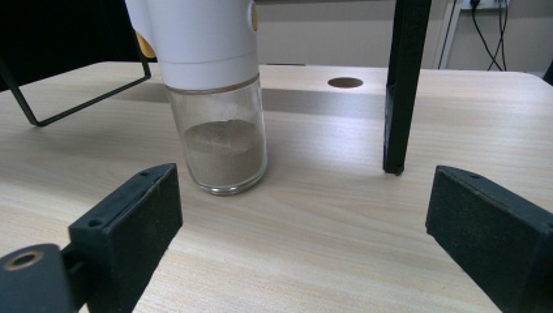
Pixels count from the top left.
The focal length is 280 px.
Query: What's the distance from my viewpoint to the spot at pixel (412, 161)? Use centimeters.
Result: ~22.5 cm
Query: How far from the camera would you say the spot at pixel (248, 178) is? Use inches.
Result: ~7.7 in
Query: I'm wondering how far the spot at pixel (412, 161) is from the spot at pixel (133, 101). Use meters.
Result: ~0.348 m
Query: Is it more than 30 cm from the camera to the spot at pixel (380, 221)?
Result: nope
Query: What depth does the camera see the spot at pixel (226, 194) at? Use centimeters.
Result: ~19.7 cm
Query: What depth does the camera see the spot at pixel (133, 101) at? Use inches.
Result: ~15.0 in
